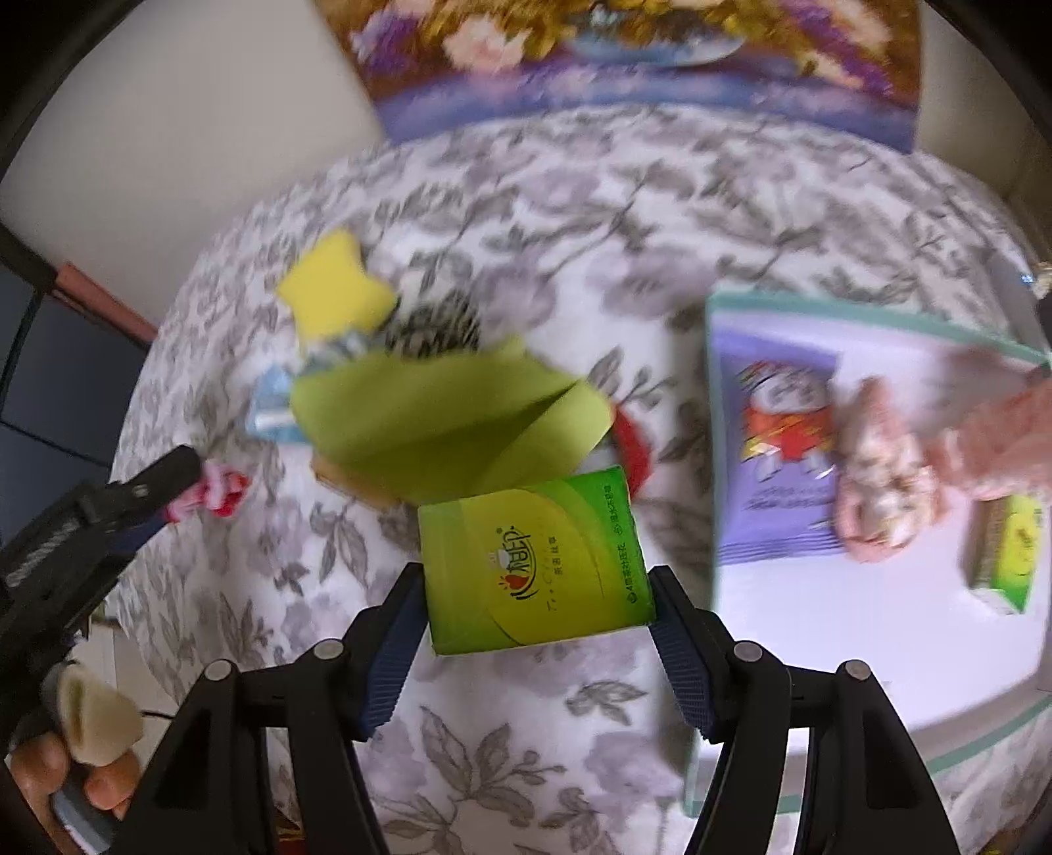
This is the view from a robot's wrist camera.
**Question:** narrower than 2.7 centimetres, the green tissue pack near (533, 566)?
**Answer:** no

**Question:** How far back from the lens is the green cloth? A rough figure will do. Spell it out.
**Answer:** seventeen centimetres

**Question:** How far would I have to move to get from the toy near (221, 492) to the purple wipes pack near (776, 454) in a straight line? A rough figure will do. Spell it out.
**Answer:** twenty-four centimetres

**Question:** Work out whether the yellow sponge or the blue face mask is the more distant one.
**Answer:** the yellow sponge

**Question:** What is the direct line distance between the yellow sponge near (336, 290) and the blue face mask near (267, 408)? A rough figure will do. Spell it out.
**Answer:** thirteen centimetres

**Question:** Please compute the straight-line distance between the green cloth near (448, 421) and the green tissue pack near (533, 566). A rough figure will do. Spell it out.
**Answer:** nine centimetres

